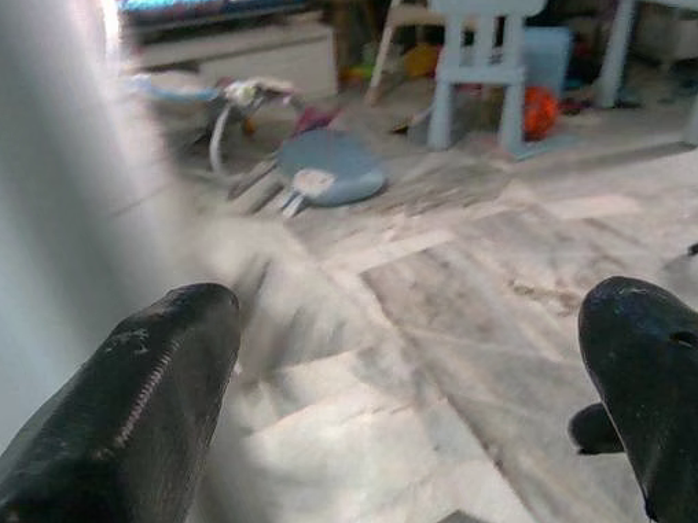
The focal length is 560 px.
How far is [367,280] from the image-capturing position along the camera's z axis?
4.427 ft

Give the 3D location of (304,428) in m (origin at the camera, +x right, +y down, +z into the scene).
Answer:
(-0.082, 0.306, 1.021)

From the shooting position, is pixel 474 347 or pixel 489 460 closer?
pixel 489 460

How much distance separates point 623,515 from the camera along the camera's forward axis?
83.4 centimetres

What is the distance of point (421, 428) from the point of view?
99.6 centimetres

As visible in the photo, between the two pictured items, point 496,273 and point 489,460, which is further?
point 496,273

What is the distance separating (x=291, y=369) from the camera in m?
1.142

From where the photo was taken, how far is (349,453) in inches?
38.09

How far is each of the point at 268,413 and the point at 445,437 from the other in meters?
0.333

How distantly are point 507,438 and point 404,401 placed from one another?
0.198 meters

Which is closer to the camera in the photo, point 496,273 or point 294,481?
point 294,481

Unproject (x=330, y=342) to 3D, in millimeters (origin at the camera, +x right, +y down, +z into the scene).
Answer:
(-39, 172, 1192)

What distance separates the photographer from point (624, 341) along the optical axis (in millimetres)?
85

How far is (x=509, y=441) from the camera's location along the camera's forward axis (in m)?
0.957

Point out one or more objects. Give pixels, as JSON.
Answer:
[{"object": "small blue chair", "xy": [484, 11]}]

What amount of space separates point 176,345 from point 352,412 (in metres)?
1.001

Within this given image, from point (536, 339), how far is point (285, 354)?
52.4 cm

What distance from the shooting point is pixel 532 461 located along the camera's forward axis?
3.022 ft
